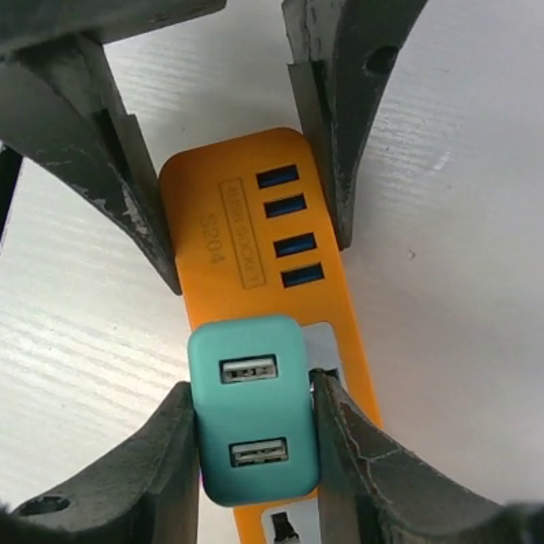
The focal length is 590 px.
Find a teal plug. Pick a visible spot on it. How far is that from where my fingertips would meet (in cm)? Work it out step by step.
Where the fingertips would meet: pixel (259, 388), depth ≈ 15.0 cm
Teal plug: pixel (245, 352), depth ≈ 12.7 cm
Forward = object depth − fingertip depth = 12.7 − 15.0 = -2.3 cm
Right of the fingertips ≈ -0.3 cm
Down from the fingertips ≈ -1.0 cm
Distance = √(forward² + right² + down²) = √((-2.3)² + (-0.3)² + (-1.0)²) = 2.5 cm
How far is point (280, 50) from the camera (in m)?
0.21
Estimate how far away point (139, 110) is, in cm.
22.1
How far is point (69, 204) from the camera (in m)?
0.22
